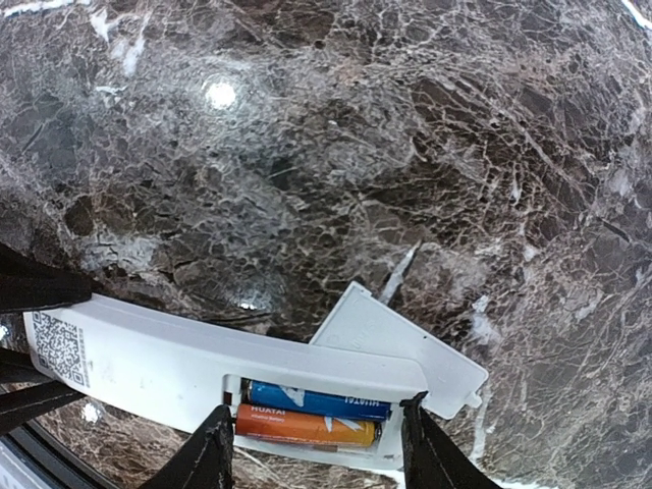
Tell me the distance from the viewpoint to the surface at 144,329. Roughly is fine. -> Approximately 10 cm.
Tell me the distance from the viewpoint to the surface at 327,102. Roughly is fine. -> Approximately 10 cm.
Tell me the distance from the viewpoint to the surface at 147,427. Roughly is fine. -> Approximately 13 cm.
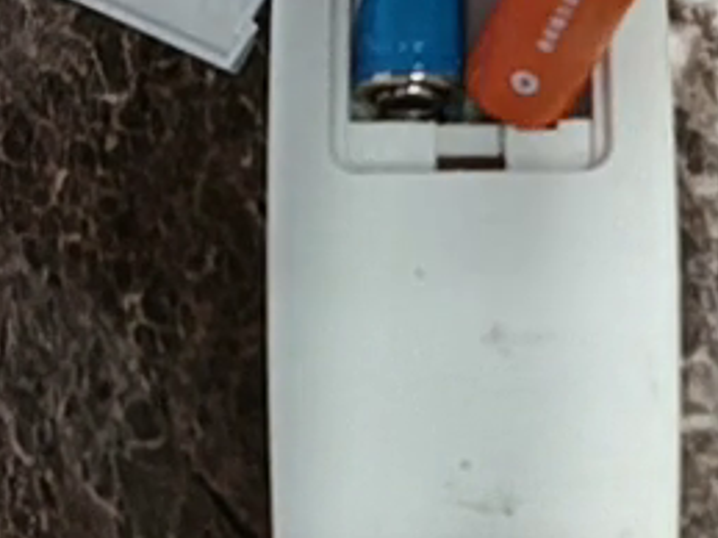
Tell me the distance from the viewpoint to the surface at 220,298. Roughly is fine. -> Approximately 10 cm.
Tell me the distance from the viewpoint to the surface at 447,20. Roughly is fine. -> Approximately 8 cm.
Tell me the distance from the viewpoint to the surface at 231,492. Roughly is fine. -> Approximately 10 cm.
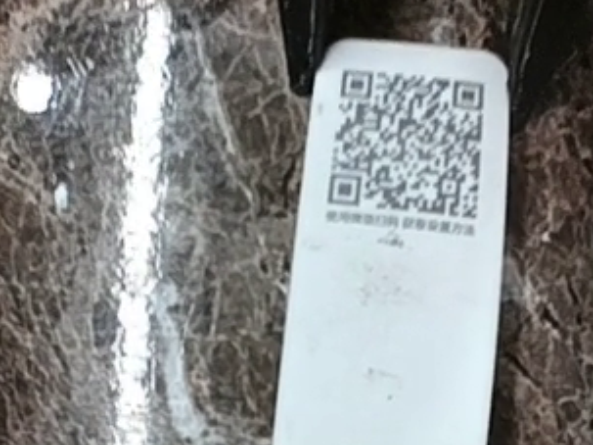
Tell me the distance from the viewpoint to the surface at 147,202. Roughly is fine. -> Approximately 14 cm.
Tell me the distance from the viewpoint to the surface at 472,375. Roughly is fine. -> Approximately 10 cm.
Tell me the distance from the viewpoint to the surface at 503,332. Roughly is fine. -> Approximately 13 cm.
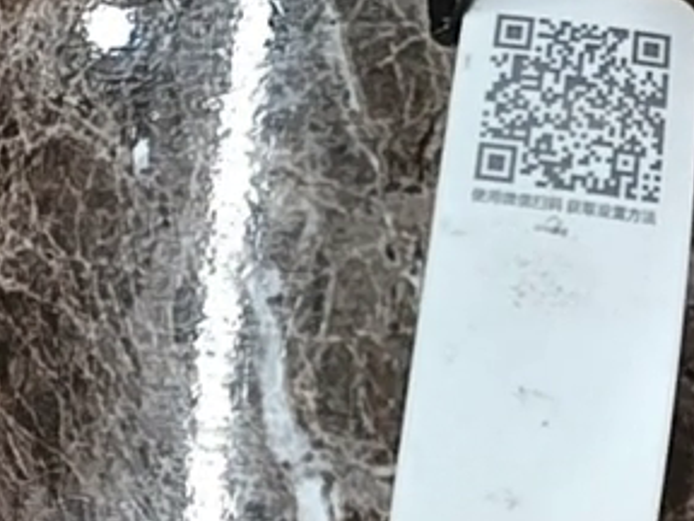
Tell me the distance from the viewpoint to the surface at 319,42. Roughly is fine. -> Approximately 14 cm.
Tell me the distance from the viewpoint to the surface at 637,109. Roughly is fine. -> Approximately 11 cm.
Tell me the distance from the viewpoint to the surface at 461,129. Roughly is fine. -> Approximately 11 cm.
